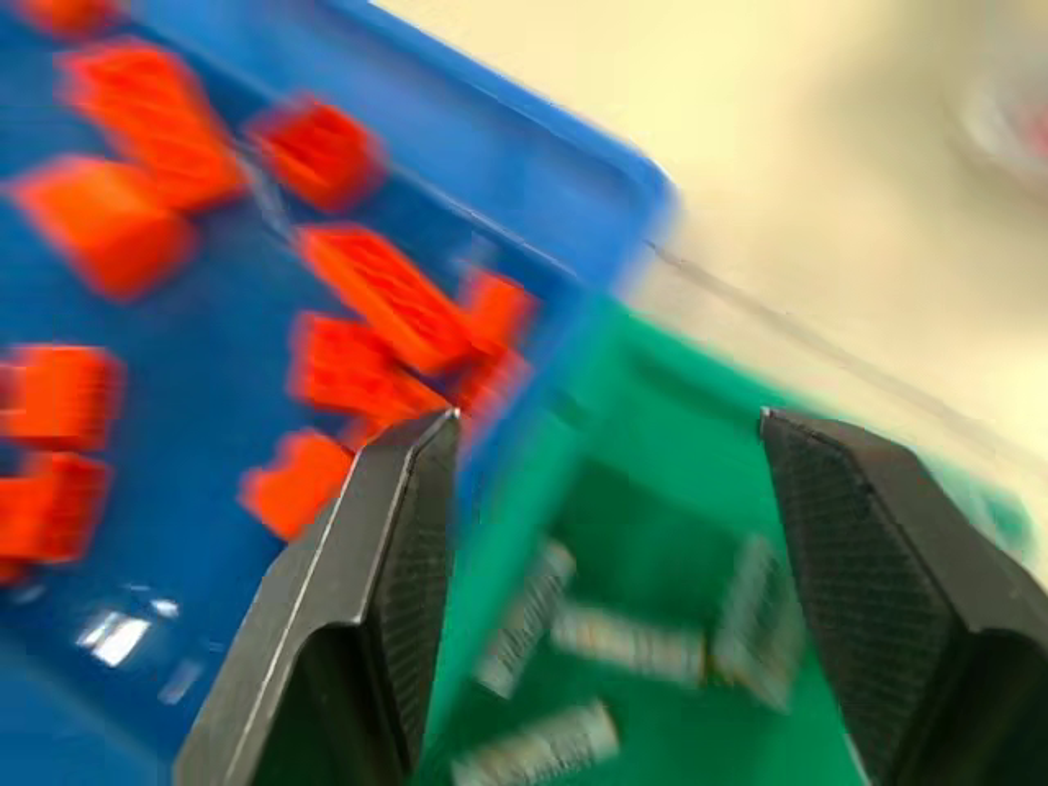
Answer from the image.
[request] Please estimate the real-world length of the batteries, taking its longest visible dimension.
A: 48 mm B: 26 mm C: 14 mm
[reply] A
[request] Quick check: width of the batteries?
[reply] 13 mm.
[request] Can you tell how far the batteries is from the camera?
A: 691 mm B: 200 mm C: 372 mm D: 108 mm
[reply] B
